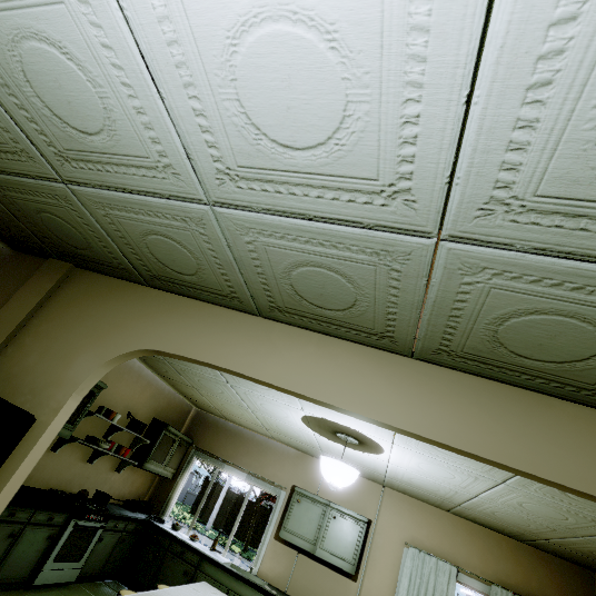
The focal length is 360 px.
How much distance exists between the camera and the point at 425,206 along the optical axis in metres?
1.21

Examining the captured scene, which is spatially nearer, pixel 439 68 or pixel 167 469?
pixel 439 68

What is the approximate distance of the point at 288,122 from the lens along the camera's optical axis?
114cm

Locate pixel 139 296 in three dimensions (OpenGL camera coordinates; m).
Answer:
(-1.25, 0.01, -2.74)

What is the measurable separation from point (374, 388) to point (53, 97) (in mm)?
2074

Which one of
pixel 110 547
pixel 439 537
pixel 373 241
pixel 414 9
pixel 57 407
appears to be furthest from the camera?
pixel 439 537

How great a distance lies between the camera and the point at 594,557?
4400 mm

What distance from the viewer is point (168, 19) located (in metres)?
1.01

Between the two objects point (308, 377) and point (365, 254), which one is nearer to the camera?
point (365, 254)

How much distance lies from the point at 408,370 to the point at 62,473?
4963 millimetres

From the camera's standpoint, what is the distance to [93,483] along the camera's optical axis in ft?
17.1

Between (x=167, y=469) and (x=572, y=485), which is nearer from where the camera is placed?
(x=572, y=485)

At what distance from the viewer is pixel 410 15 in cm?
81

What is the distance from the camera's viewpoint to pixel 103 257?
2628mm

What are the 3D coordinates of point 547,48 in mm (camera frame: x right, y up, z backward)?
(530, 532, -774)

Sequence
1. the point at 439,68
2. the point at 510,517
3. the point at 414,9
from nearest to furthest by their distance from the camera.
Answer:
1. the point at 414,9
2. the point at 439,68
3. the point at 510,517

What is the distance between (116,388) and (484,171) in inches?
219

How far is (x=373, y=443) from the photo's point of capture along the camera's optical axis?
4.03 meters

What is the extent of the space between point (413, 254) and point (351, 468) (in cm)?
326

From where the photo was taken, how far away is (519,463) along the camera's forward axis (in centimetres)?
174

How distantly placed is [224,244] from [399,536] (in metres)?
5.85

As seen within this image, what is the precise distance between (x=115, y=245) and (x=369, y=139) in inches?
77.5

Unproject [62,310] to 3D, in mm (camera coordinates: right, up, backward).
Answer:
(-1893, -102, -2783)
